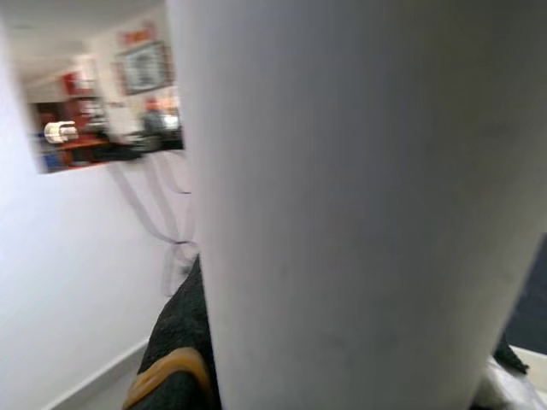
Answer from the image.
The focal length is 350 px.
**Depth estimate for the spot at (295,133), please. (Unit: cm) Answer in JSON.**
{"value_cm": 4.7}

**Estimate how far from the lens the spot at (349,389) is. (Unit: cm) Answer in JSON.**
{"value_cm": 6.0}

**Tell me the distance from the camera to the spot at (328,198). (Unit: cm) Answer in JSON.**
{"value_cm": 4.9}

